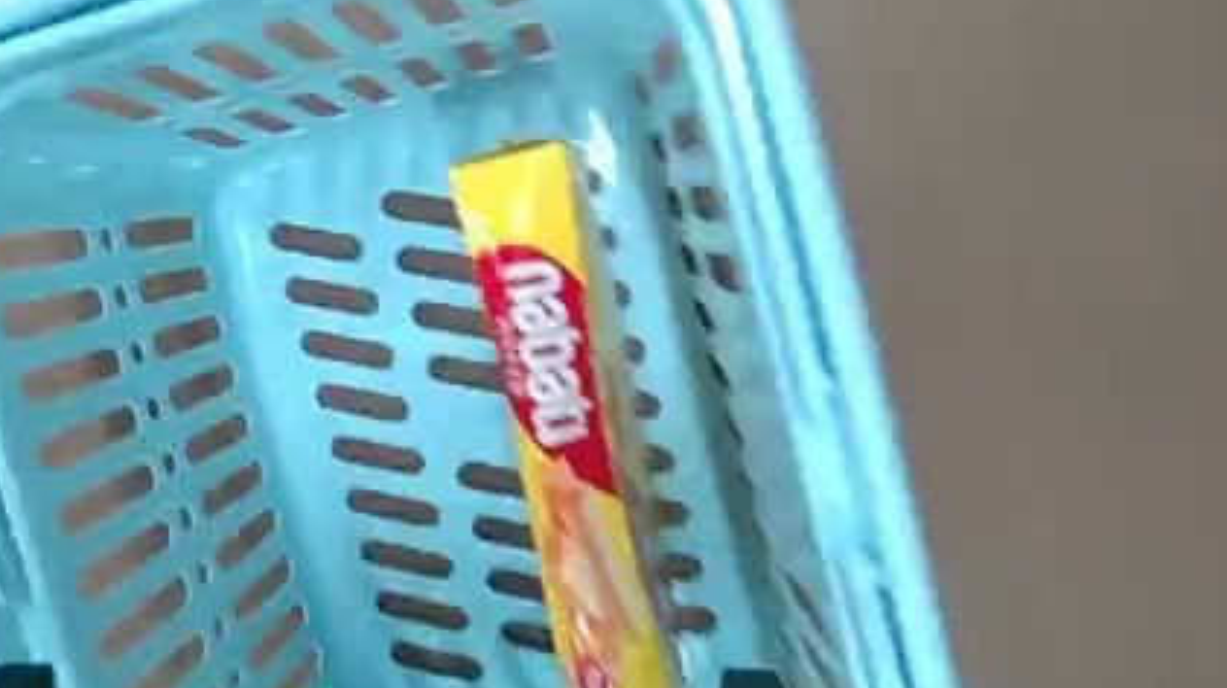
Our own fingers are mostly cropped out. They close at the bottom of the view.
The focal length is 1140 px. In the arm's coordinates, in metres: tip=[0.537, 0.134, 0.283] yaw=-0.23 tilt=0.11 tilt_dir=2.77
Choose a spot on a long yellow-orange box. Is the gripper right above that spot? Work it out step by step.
Long yellow-orange box: at (575, 450)
Where the gripper would land: (508, 418)
Offset right in the image ≈ 0.021 m
Offset up in the image ≈ -0.010 m
Image right, in the arm's axes = (cos(yaw), sin(yaw)) = (cos(-0.23), sin(-0.23)) = (0.974, -0.228)
Image up, in the arm's axes = (-sin(yaw), cos(yaw)) = (0.228, 0.974)
Move = offset right × image right + offset up × image up = 0.021 × (0.974, -0.228) + (-0.010) × (0.228, 0.974) = (0.018, -0.015) m
New position = tip + move = (0.537, 0.134) + (0.018, -0.015) = (0.555, 0.119) m
Distance to move = √(0.018² + (-0.015)²) = 0.023 m
Lined up (within 0.02 m)? 0.023 ≥ 0.02, so no
